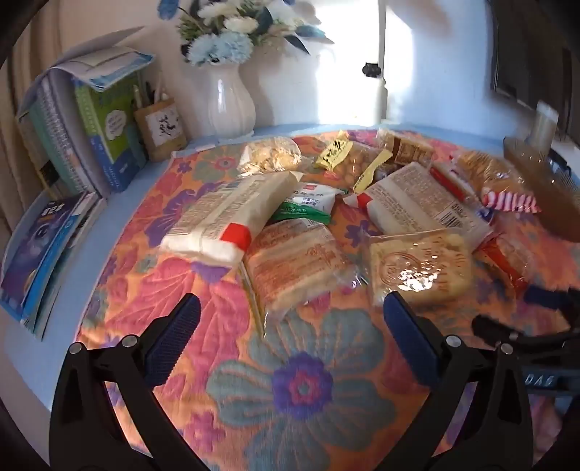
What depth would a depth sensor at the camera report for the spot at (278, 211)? 18.0 cm
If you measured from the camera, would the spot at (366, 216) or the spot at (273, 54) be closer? the spot at (366, 216)
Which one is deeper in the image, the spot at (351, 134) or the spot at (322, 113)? the spot at (322, 113)
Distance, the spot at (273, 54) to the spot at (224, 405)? 50.2 cm
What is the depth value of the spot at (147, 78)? 32.3 cm
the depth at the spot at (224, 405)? 9.9 cm
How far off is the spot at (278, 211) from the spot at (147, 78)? 45.8 cm
